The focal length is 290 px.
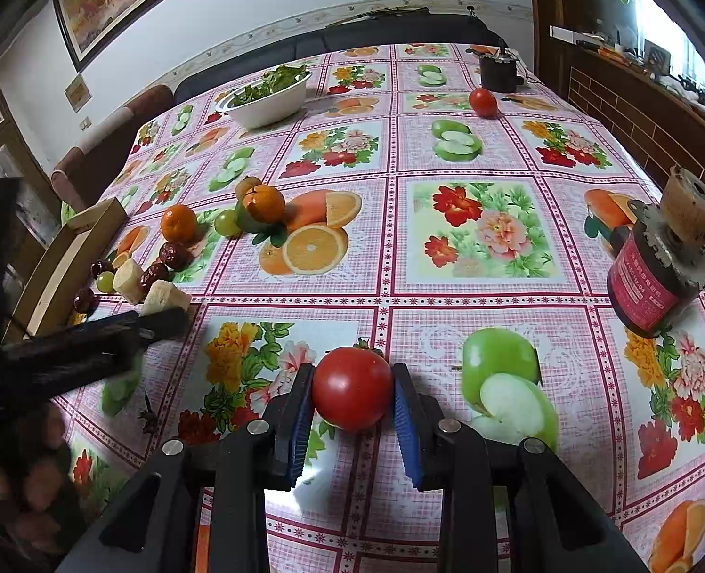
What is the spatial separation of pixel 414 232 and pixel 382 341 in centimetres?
8.0

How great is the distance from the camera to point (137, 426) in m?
0.133

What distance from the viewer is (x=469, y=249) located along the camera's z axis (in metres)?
0.168

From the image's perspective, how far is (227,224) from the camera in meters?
0.212

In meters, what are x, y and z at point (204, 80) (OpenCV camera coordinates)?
(-0.843, -1.198, 1.191)

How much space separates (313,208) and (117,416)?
0.722ft

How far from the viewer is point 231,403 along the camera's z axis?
0.446ft

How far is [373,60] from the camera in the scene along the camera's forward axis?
1.347 feet

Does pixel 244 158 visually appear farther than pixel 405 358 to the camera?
Yes

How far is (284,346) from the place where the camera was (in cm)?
15.4

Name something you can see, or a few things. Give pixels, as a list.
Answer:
- red canister [644, 285]

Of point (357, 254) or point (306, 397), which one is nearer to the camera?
point (306, 397)

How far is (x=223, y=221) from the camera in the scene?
0.212m

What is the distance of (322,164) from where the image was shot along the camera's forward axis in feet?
0.861

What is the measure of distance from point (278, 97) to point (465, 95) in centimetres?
25.7

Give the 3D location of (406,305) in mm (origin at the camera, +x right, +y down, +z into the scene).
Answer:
(29, 10, 154)

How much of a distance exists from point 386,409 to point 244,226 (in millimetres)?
165
